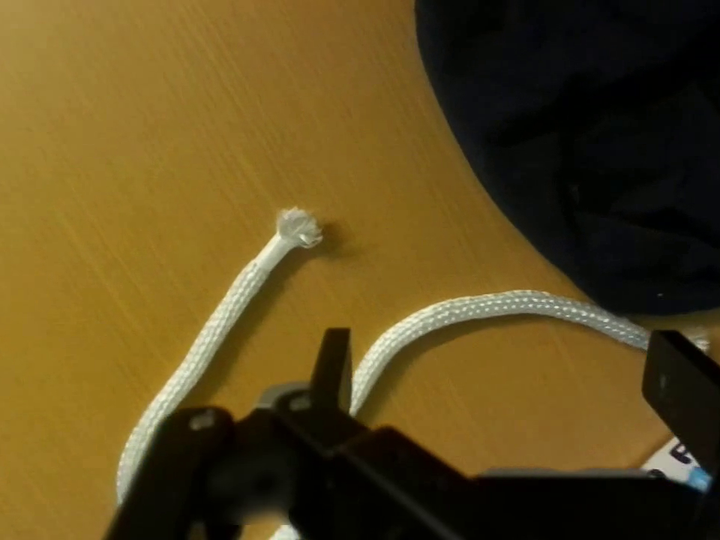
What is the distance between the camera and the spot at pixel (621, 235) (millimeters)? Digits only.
293
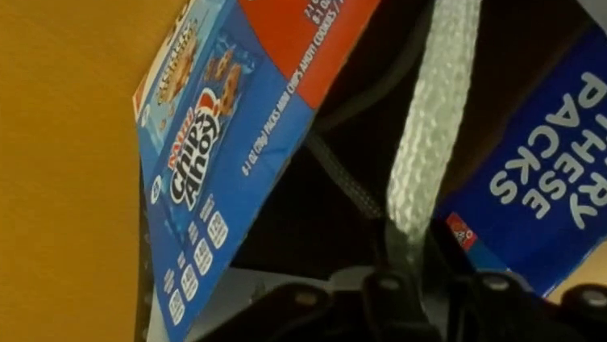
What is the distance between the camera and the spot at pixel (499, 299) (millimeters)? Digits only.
122
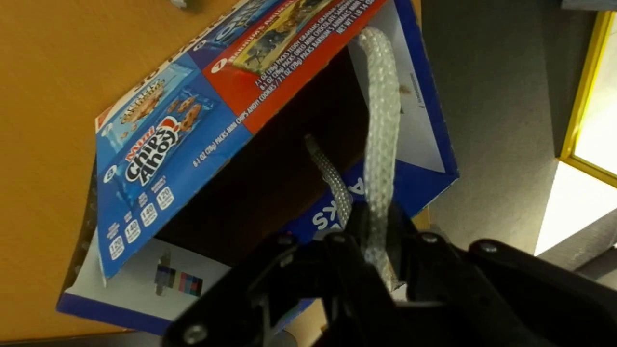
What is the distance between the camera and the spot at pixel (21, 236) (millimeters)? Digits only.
401
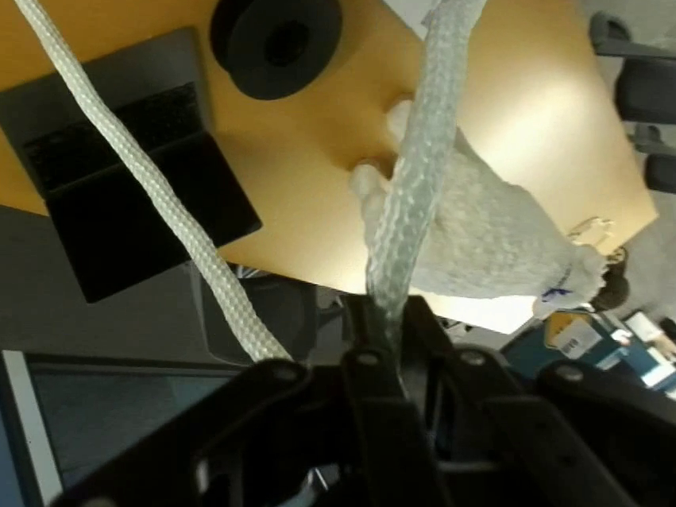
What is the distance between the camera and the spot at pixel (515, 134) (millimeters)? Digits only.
1700
